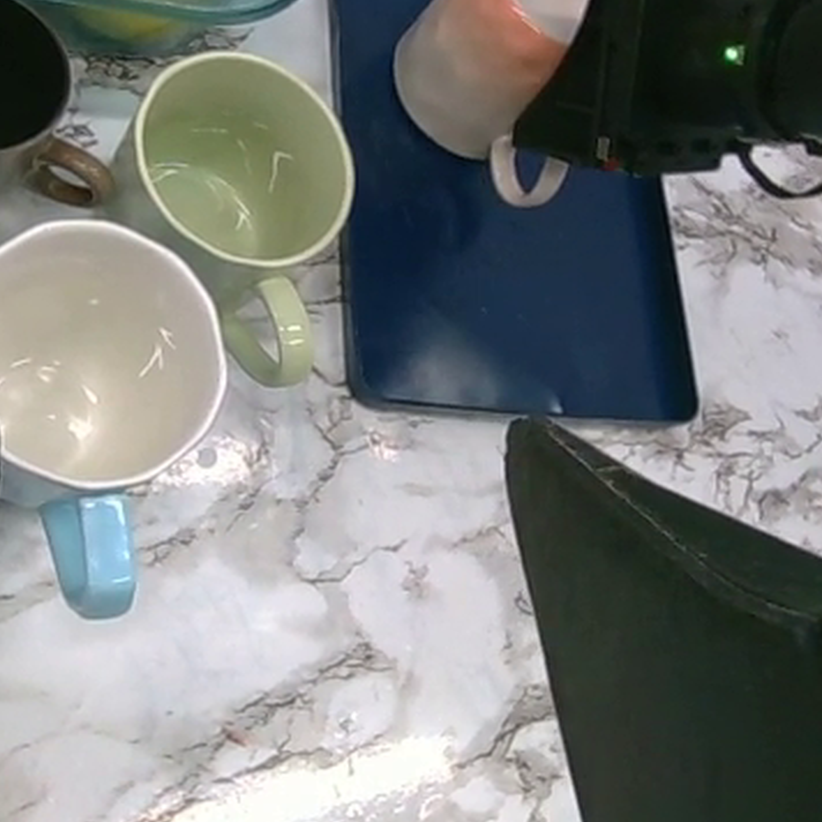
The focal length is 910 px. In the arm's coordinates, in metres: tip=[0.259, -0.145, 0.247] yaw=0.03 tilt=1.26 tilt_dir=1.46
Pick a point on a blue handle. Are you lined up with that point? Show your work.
Blue handle: at (88, 534)
Spot straight below the gripper: (78, 535)
Gap right in the image ~ 0.002 m
Gap up in the image ~ 0.000 m
Image right, in the arm's axes = (cos(yaw), sin(yaw)) = (cos(0.03), sin(0.03)) = (1.000, 0.030)
Image up, in the arm's axes = (-sin(yaw), cos(yaw)) = (-0.030, 1.000)
Move = gap right * image right + gap up * image up = 0.002 * (1.000, 0.030) + 0.000 * (-0.030, 1.000) = (0.002, 0.000) m
Goal = tip + move = (0.259, -0.145) + (0.002, 0.000) = (0.261, -0.145) m
Length of the move = sqrt(0.002**2 + 0.000**2) = 0.002 m
Lined up (within 0.02 m)? 0.002 < 0.02, so yes
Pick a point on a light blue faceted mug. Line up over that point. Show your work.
Light blue faceted mug: at (84, 331)
Spot straight below the gripper: (78, 535)
Gap right in the image ~ 0.003 m
Gap up in the image ~ 0.076 m
Image right, in the arm's axes = (cos(yaw), sin(yaw)) = (cos(0.03), sin(0.03)) = (1.000, 0.030)
Image up, in the arm's axes = (-sin(yaw), cos(yaw)) = (-0.030, 1.000)
Move = gap right * image right + gap up * image up = 0.003 * (1.000, 0.030) + 0.076 * (-0.030, 1.000) = (0.001, 0.076) m
Goal = tip + move = (0.259, -0.145) + (0.001, 0.076) = (0.260, -0.069) m
Length of the move = sqrt(0.001**2 + 0.076**2) = 0.076 m
Lined up before moving (within 0.02 m)? 0.076 >= 0.02, so no
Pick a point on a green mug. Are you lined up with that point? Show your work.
Green mug: at (232, 165)
Spot straight below the gripper: (78, 535)
Gap right in the image ~ 0.067 m
Gap up in the image ~ 0.173 m
Image right, in the arm's axes = (cos(yaw), sin(yaw)) = (cos(0.03), sin(0.03)) = (1.000, 0.030)
Image up, in the arm's axes = (-sin(yaw), cos(yaw)) = (-0.030, 1.000)
Move = gap right * image right + gap up * image up = 0.067 * (1.000, 0.030) + 0.173 * (-0.030, 1.000) = (0.062, 0.175) m
Goal = tip + move = (0.259, -0.145) + (0.062, 0.175) = (0.321, 0.030) m
Length of the move = sqrt(0.062**2 + 0.175**2) = 0.186 m
Lined up (within 0.02 m)? 0.186 >= 0.02, so no
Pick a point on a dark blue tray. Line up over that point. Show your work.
Dark blue tray: at (490, 308)
Spot straight below the gripper: (78, 535)
Gap right in the image ~ 0.221 m
Gap up in the image ~ 0.138 m
Image right, in the arm's axes = (cos(yaw), sin(yaw)) = (cos(0.03), sin(0.03)) = (1.000, 0.030)
Image up, in the arm's axes = (-sin(yaw), cos(yaw)) = (-0.030, 1.000)
Move = gap right * image right + gap up * image up = 0.221 * (1.000, 0.030) + 0.138 * (-0.030, 1.000) = (0.217, 0.145) m
Goal = tip + move = (0.259, -0.145) + (0.217, 0.145) = (0.476, 0.000) m
Length of the move = sqrt(0.217**2 + 0.145**2) = 0.261 m
Lined up before moving (within 0.02 m)? 0.261 >= 0.02, so no
